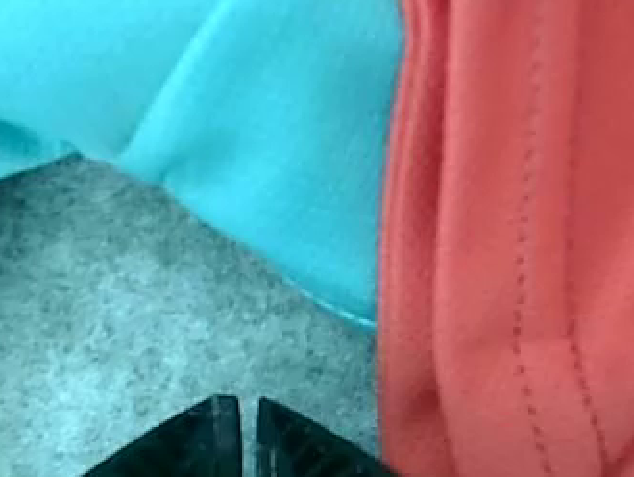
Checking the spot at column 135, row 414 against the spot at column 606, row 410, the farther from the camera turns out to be the spot at column 135, row 414.
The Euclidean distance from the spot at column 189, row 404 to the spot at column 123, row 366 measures 1 cm.
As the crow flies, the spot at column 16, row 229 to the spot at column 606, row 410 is 9 cm.
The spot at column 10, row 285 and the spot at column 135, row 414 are 3 cm apart.
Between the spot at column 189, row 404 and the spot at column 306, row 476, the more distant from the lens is the spot at column 189, row 404.
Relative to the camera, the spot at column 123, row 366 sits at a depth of 13 cm.
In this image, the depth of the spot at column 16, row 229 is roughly 13 cm.
